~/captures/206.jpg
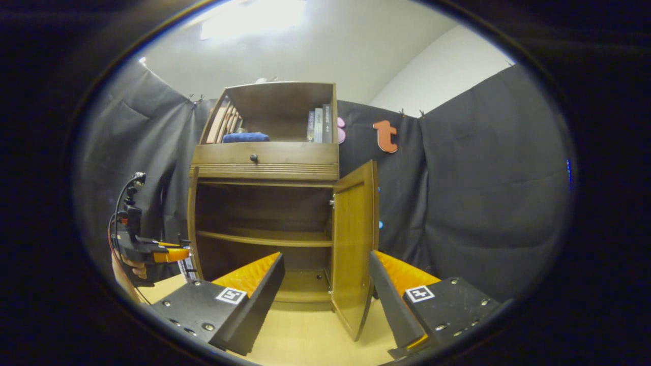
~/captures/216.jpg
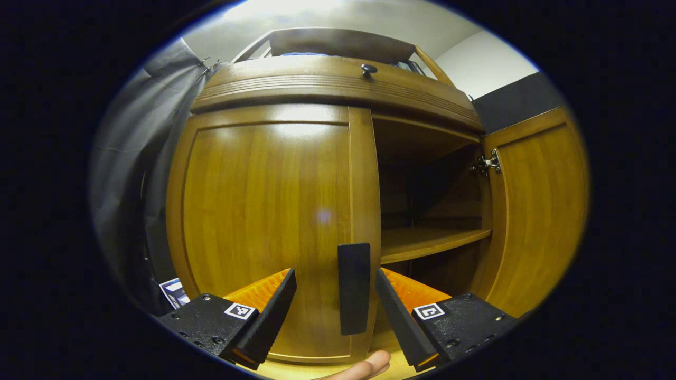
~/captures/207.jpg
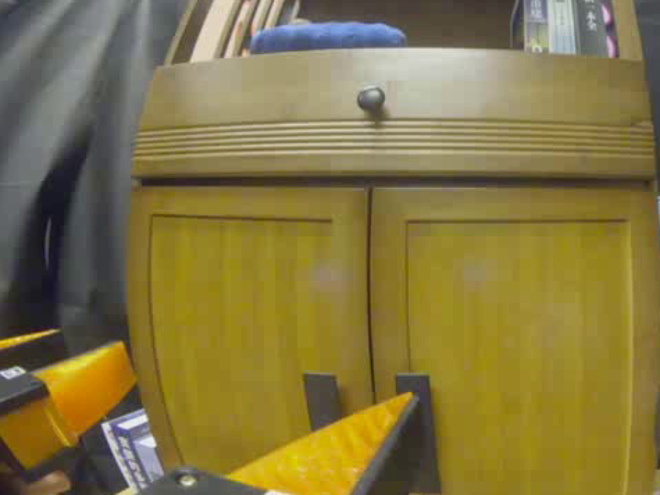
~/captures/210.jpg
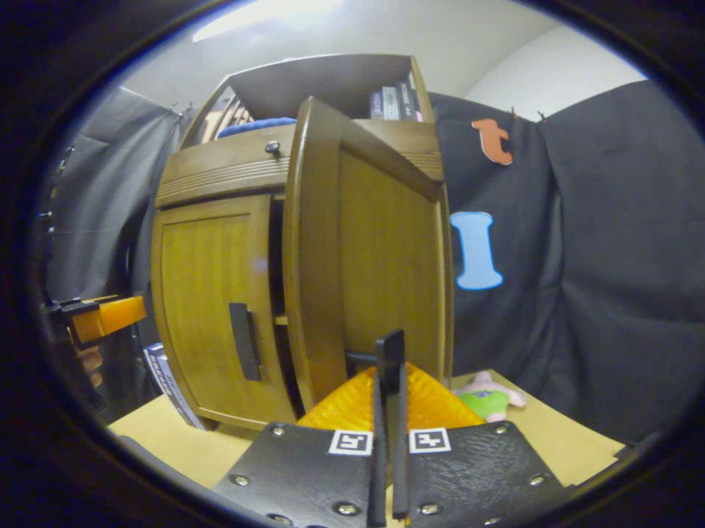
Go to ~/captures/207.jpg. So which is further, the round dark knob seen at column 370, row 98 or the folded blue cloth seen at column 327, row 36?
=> the folded blue cloth
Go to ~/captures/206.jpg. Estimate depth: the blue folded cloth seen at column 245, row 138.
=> 54.6cm
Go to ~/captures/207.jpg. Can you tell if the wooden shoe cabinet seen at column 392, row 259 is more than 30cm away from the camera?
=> yes
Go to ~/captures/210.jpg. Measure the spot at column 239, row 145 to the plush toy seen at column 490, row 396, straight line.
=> 82.9cm
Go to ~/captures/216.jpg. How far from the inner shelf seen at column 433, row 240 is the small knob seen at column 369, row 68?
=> 33.9cm
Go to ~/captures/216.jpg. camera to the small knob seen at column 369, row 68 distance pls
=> 18.4cm
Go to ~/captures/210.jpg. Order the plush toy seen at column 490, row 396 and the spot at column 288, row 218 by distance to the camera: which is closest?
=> the spot at column 288, row 218
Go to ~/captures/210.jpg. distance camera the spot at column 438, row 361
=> 34.2cm
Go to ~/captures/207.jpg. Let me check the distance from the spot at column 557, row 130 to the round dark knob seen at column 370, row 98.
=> 18.2cm
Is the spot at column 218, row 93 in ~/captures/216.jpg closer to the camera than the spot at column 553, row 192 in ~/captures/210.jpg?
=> yes
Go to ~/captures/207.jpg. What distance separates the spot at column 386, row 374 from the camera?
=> 39.8cm
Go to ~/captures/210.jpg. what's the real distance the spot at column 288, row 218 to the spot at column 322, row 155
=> 5.8cm
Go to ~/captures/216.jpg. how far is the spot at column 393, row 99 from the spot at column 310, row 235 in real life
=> 22.4cm
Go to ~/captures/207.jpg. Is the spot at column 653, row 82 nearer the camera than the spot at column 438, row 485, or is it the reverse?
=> the spot at column 438, row 485
